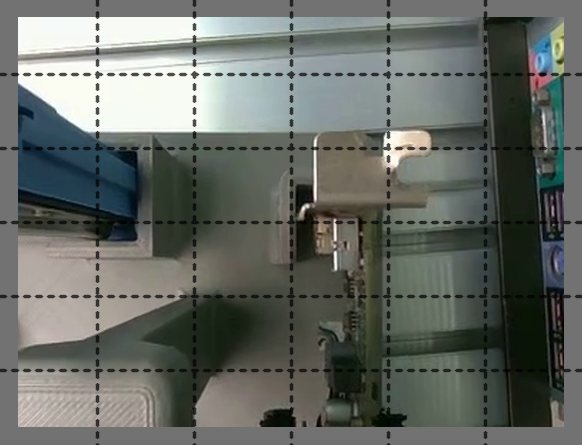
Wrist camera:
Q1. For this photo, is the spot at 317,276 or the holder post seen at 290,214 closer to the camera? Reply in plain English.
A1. Of the holder post seen at 290,214 and the spot at 317,276, the one nearer the lens is the holder post seen at 290,214.

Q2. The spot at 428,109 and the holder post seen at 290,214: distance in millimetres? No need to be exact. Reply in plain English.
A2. As the crow flies, the spot at 428,109 to the holder post seen at 290,214 is 83 millimetres.

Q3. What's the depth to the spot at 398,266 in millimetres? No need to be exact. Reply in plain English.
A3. Seen from the camera, the spot at 398,266 lies at a depth of 220 millimetres.

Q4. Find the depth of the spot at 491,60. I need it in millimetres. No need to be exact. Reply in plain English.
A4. In camera coordinates, the spot at 491,60 has a depth of 207 millimetres.

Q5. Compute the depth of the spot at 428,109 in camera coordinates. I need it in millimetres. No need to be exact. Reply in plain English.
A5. Relative to the camera, the spot at 428,109 sits at a depth of 223 millimetres.

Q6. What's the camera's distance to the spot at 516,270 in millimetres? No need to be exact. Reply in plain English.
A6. Seen from the camera, the spot at 516,270 lies at a depth of 202 millimetres.

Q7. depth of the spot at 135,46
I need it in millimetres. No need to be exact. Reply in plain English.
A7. The camera sees the spot at 135,46 at a depth of 223 millimetres.

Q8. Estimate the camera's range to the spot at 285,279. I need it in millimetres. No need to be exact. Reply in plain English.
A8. The spot at 285,279 lies at roughly 213 millimetres from the camera.

